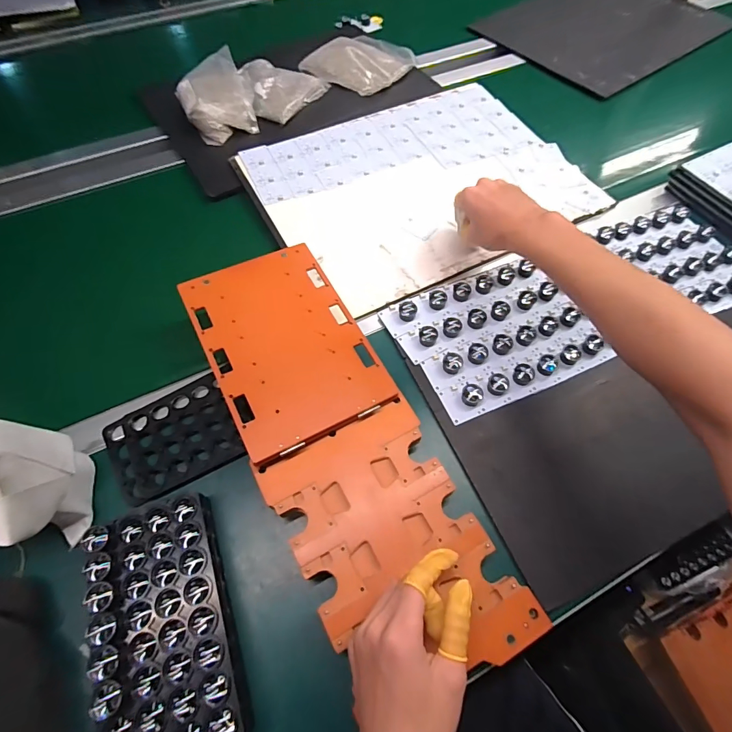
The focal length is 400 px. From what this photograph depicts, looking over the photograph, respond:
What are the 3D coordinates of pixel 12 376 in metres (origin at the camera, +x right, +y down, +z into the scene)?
(-0.788, 0.024, 0.896)

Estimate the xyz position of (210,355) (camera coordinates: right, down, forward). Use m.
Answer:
(-0.162, -0.010, 0.417)

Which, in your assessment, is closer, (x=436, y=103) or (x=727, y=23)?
(x=436, y=103)

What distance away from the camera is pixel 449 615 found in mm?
289

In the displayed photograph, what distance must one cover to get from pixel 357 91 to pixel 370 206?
0.901ft

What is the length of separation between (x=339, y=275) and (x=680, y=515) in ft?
1.51

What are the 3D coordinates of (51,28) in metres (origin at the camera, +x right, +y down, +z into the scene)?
(-0.690, -0.740, 0.879)

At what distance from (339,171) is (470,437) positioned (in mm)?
458

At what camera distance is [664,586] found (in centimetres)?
81.2

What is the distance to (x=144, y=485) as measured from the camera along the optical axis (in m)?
0.41

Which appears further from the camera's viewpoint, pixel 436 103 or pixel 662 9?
pixel 662 9

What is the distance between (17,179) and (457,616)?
85.3 centimetres

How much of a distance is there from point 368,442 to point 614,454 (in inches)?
10.80

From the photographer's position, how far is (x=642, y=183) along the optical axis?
62.4 centimetres

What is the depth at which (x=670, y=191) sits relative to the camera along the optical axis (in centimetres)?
62.1

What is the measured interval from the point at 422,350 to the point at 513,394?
11.6cm

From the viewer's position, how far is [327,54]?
2.482 feet

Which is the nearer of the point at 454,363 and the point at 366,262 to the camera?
the point at 454,363

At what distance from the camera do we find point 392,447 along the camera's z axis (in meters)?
0.40

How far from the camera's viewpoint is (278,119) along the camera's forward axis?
69.4 centimetres

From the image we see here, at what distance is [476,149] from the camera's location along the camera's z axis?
25.91 inches

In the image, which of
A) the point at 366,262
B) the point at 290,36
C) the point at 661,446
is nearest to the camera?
the point at 661,446

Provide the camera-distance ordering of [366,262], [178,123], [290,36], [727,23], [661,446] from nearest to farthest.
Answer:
[661,446] → [366,262] → [178,123] → [727,23] → [290,36]
